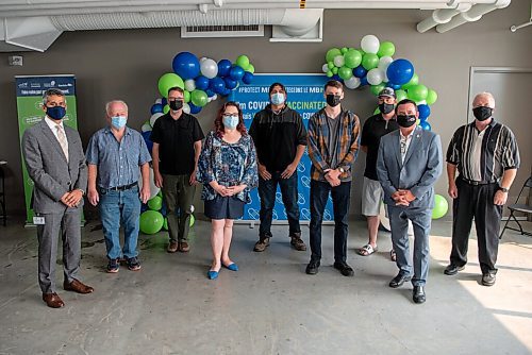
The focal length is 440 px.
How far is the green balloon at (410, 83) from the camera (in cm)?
505.1
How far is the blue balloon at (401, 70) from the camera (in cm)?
481.4
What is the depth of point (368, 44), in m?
5.035
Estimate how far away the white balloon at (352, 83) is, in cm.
528.5
